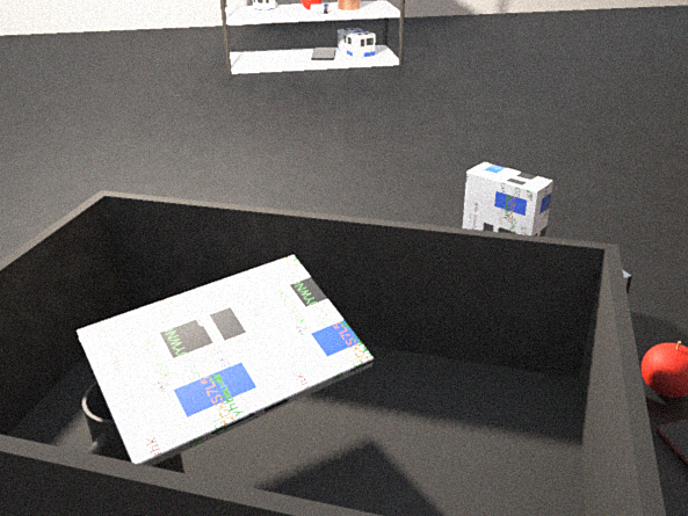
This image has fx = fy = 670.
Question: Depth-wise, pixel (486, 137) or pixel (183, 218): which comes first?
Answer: pixel (183, 218)

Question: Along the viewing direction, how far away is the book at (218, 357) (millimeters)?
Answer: roughly 604 millimeters

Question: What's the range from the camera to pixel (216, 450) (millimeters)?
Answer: roughly 665 millimeters

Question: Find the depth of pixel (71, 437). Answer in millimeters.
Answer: roughly 684 millimeters

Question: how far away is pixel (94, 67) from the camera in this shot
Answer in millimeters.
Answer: roughly 2079 millimeters

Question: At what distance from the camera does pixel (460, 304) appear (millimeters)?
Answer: roughly 748 millimeters

